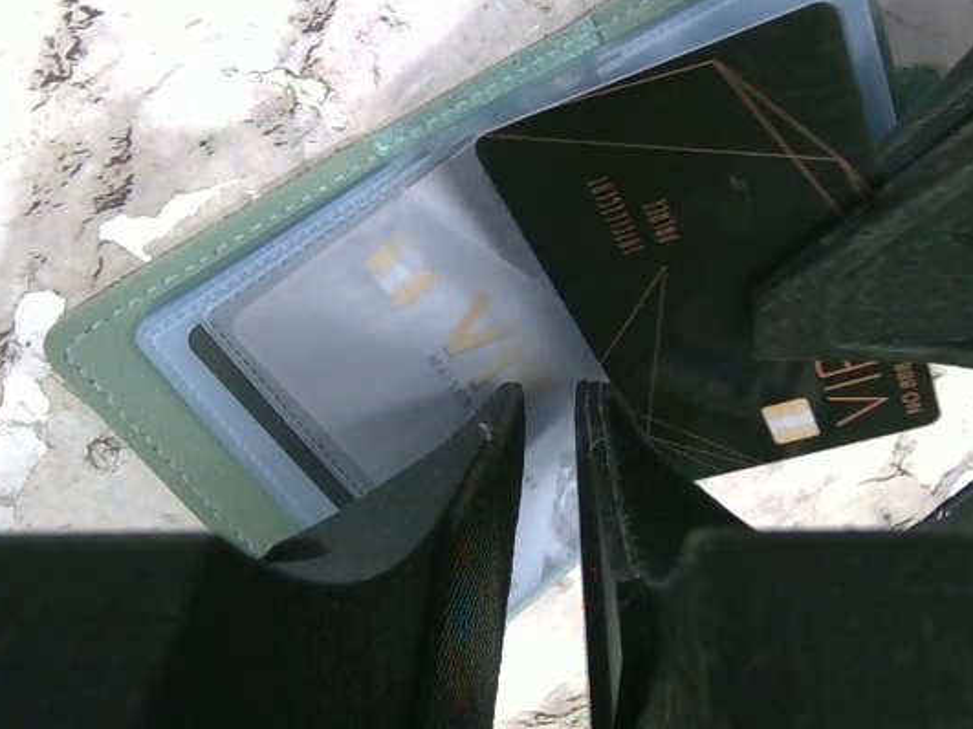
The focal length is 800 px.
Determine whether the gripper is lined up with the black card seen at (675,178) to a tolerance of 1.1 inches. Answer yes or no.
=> No.
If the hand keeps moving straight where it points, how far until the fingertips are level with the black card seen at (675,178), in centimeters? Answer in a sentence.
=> The along-axis distance from the fingertips to the black card seen at (675,178) works out to 0.7 centimeters.
